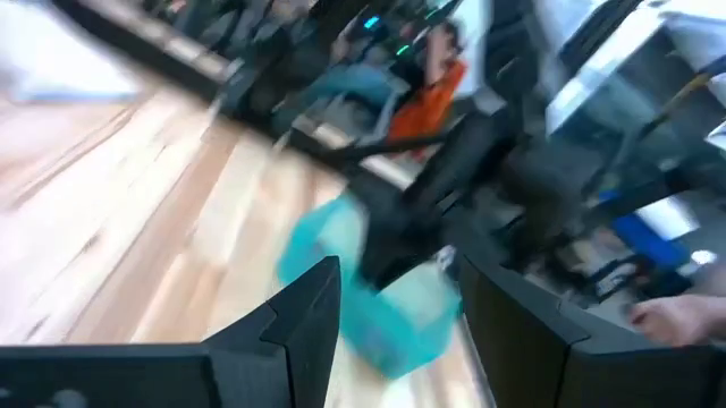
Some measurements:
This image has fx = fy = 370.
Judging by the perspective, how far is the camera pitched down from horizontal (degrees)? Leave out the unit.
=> 25
